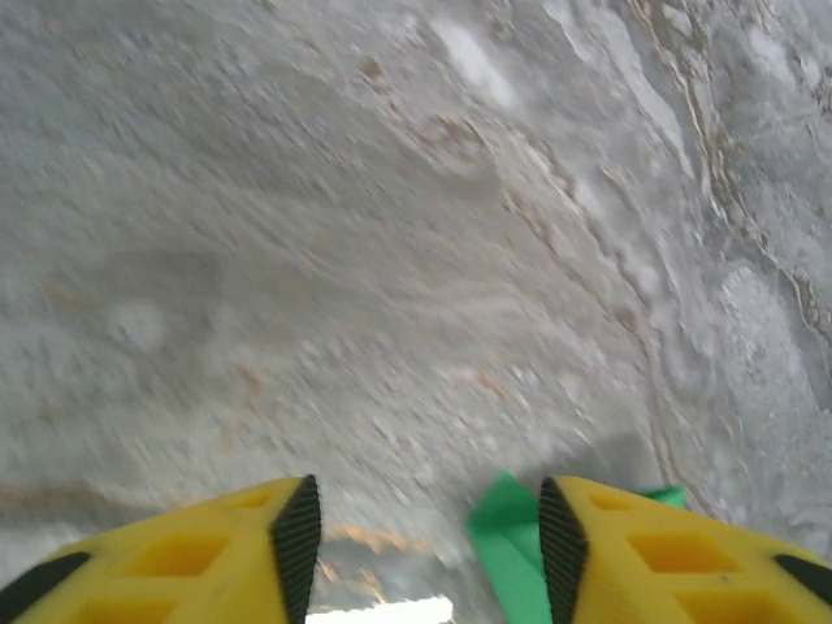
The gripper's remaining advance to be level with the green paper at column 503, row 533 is 4 cm.
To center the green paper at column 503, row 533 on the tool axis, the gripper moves 2 cm to the right and 5 cm down.
